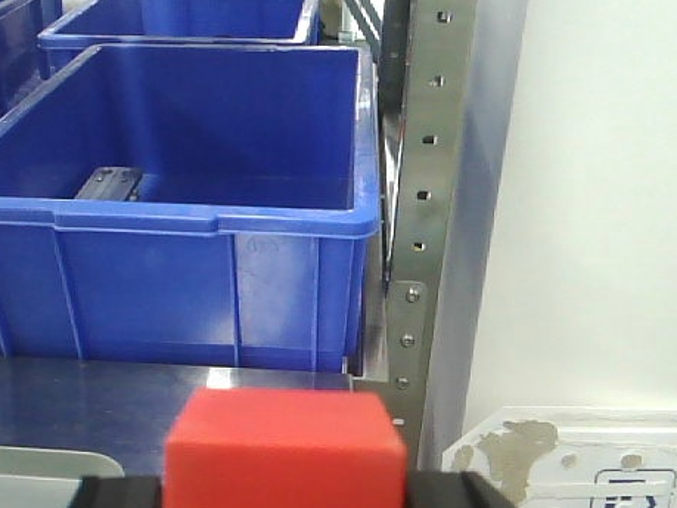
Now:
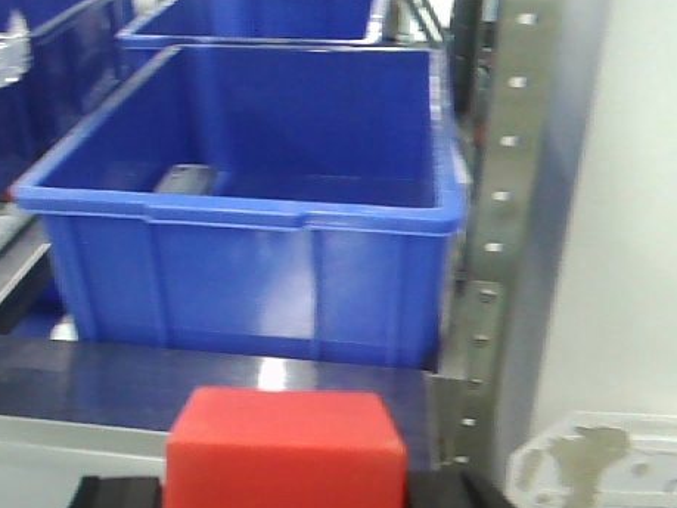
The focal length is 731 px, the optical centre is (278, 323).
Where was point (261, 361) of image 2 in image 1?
[182, 369]
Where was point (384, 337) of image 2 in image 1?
[305, 341]
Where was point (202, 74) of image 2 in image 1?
[126, 75]
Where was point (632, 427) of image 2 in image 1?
[559, 420]
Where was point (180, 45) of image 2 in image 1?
[101, 44]
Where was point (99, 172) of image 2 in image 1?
[12, 177]
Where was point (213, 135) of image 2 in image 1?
[139, 136]
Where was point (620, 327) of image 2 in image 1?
[544, 322]
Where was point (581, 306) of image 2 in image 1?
[507, 303]
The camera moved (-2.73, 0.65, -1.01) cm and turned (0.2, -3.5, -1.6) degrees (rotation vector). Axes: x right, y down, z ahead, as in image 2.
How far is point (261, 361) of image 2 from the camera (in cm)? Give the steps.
In image 1: (182, 369)
Lens distortion: small
With the camera's turn undone = (182, 369) rotated by (-0.2, 3.5, 1.6) degrees = (226, 369)
Disparity in x = 226 − 261 = -35 px
Pixels from centre = 226 − 278 = -52 px
Depth = (focal length × move right − pixels from centre × move ahead) / disparity = (731 × (-2.73) − (-52) × (-1.01)) / (-35) = (-1995.63 − 52.52) / (-35) = -2048.15 / (-35) = 58.5 cm
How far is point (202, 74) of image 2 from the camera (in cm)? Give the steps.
In image 1: (126, 75)
Lens distortion: small
With the camera's turn undone = (126, 75) rotated by (-0.2, 3.5, 1.6) degrees = (179, 77)
Disparity in x = 179 − 202 = -23 px
Pixels from centre = 179 − 278 = -99 px
Depth = (focal length × move right − pixels from centre × move ahead) / disparity = (731 × (-2.73) − (-99) × (-1.01)) / (-23) = (-1995.63 − 99.99) / (-23) = -2095.62 / (-23) = 91.1 cm
